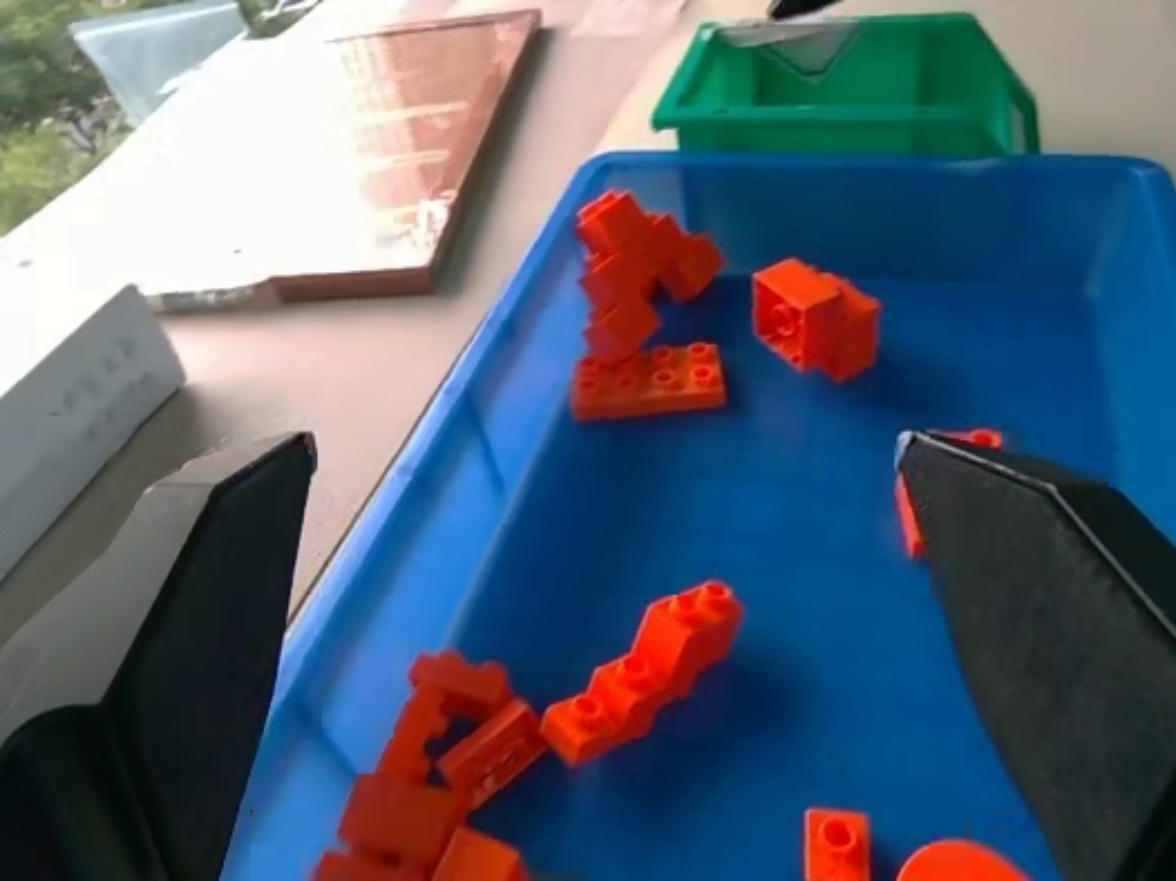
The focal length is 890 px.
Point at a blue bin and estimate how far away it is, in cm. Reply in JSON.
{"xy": [519, 537], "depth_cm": 30.7}
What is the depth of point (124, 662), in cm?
6.2
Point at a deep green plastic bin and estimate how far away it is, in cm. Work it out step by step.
Pixel: (890, 86)
Edge pixels: (669, 84), (1022, 84)
Apparent size = 1022 - 669 = 353 px
Actual size ≈ 17.5 cm
Depth = focal length · actual size / apparent size = 890 · 17.5 / 353 = 44.1 cm
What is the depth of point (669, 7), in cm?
69.7
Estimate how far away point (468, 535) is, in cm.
29.0
